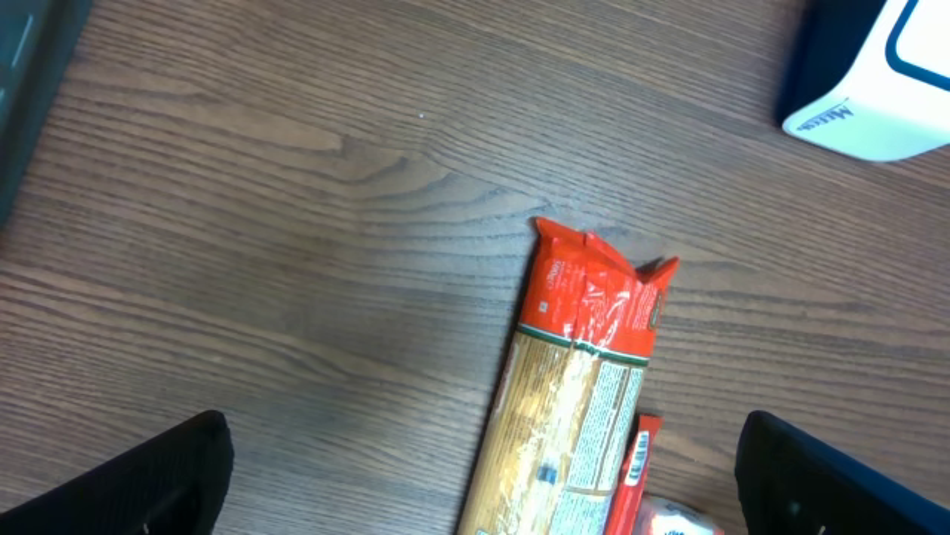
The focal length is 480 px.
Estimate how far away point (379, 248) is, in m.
0.291
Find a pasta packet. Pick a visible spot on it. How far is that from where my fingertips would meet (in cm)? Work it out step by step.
Where the fingertips would meet: pixel (473, 438), depth ≈ 9.5 cm
Pasta packet: pixel (572, 401), depth ≈ 27.1 cm
Ahead = object depth - fingertip depth = 27.1 - 9.5 = 17.6 cm
Right of the fingertips ≈ 5.4 cm
Down from the fingertips ≈ 4.1 cm
Total distance = √(ahead² + right² + down²) = √(17.6² + 5.4² + 4.1²) = 18.9 cm
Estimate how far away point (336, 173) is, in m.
0.287
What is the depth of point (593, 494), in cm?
27.7
